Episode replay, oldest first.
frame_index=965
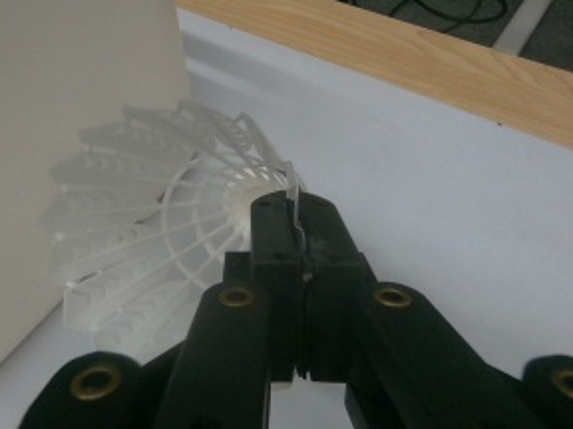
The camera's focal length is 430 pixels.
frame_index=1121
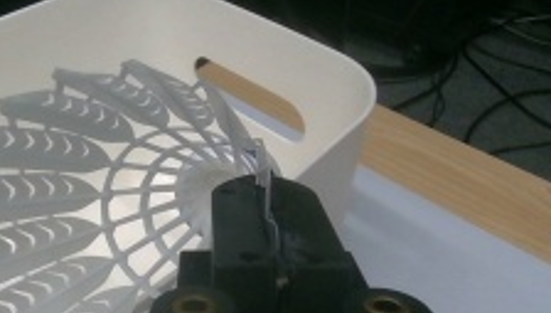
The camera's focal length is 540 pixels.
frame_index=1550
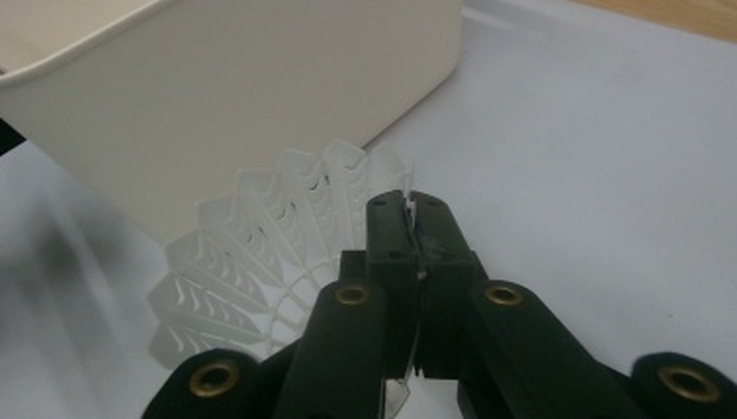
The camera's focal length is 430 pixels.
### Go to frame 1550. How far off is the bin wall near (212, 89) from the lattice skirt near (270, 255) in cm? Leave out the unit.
7.5

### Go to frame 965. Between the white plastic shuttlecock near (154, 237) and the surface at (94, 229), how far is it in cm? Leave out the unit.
2.1

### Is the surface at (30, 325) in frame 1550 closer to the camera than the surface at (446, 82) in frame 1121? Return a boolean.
true

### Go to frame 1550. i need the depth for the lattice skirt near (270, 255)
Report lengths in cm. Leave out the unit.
16.8

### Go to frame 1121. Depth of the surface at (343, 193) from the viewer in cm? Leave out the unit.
23.4

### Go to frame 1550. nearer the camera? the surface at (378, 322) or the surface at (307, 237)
surface at (378, 322)

